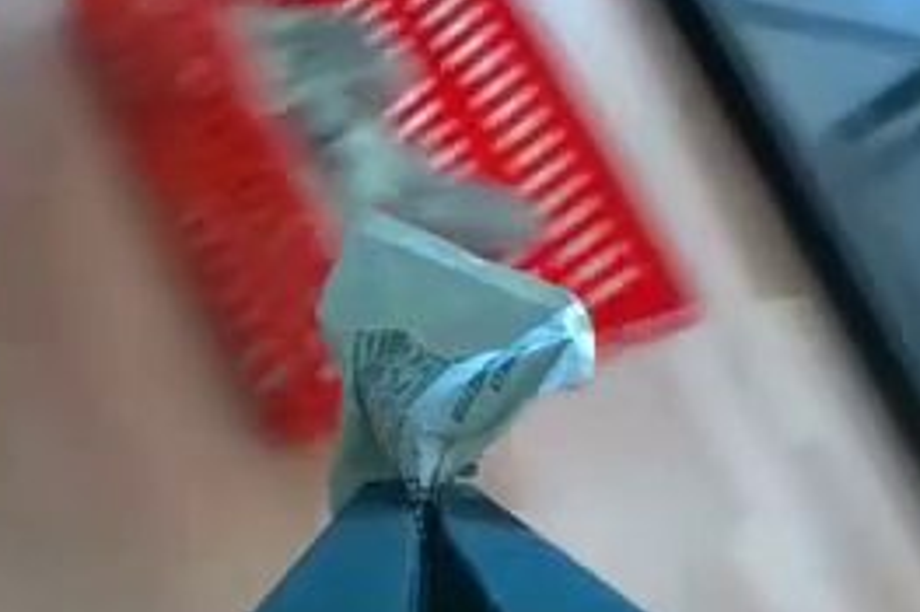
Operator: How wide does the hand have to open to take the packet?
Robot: 25 mm
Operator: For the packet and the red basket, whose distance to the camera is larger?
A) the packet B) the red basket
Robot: B
